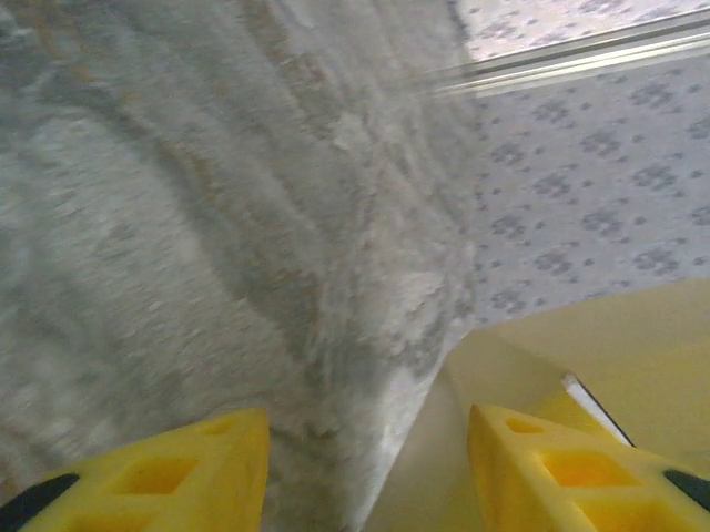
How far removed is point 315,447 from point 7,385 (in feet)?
0.56

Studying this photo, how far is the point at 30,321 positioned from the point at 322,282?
0.519ft

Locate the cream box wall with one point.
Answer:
(621, 344)

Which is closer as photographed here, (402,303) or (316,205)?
(316,205)

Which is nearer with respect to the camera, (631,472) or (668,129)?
(631,472)

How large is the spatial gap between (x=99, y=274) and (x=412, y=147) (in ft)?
1.02

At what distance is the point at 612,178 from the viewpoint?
0.61 meters

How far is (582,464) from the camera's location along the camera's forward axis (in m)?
0.07

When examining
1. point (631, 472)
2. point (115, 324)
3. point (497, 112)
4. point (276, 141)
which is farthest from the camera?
point (497, 112)

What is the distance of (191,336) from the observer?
18.0cm

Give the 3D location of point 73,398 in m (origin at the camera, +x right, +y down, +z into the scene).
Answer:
(-0.093, 0.043, 0.139)

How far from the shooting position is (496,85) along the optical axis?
0.69 meters

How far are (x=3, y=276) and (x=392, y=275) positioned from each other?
27.0 cm

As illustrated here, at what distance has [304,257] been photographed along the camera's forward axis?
9.92 inches

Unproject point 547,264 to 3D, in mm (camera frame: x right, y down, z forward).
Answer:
(278, -4, 645)

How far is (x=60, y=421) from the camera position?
0.443ft

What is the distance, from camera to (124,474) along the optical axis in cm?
6.6

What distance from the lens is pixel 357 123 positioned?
309 millimetres
